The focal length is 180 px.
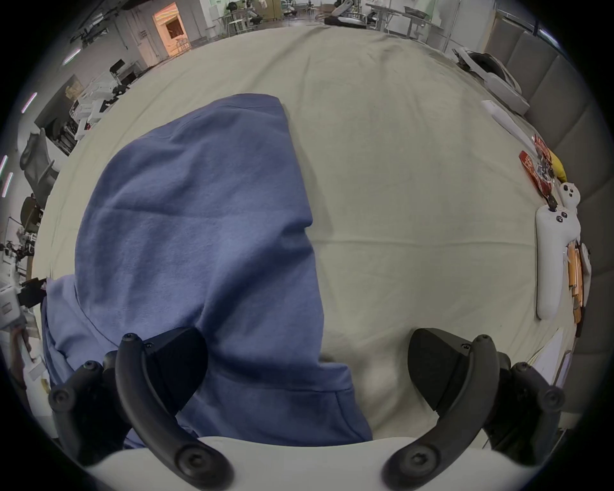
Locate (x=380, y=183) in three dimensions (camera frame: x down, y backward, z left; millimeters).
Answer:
(-33, -89, -39)

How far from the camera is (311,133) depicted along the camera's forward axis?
101 millimetres

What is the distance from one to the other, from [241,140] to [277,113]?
3.2 centimetres

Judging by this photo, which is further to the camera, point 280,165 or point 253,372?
point 280,165

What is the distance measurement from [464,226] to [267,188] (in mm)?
112

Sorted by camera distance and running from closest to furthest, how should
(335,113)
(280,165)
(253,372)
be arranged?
(253,372), (280,165), (335,113)

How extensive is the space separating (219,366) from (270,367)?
0.92 inches

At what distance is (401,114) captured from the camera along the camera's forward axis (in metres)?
0.107

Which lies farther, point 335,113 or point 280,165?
point 335,113

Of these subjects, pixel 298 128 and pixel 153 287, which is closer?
pixel 153 287

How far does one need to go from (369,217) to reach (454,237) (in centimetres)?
5.3

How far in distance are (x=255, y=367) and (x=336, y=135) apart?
0.429ft

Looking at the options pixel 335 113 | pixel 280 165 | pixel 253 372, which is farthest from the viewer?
pixel 335 113

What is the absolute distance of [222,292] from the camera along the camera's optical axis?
2.58 inches

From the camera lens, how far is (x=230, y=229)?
7.4 centimetres

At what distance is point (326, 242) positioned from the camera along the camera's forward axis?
0.083m

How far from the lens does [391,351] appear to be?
74 millimetres

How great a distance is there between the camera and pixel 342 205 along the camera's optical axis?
86 millimetres

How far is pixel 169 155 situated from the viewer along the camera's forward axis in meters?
0.083

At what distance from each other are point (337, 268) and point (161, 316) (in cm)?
8.6

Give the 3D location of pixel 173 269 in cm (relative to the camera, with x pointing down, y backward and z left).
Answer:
(1.1, -7.1, 6.3)

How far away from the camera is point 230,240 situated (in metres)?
0.072

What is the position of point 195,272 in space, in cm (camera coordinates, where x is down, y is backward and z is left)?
(1.2, -7.0, 4.9)
